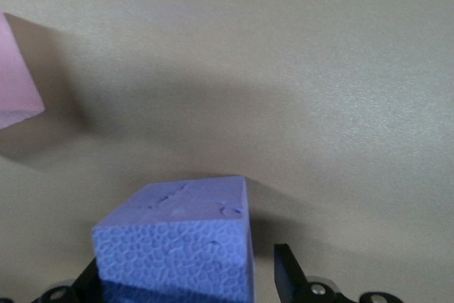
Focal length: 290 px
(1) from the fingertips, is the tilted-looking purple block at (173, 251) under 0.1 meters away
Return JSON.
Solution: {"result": true}
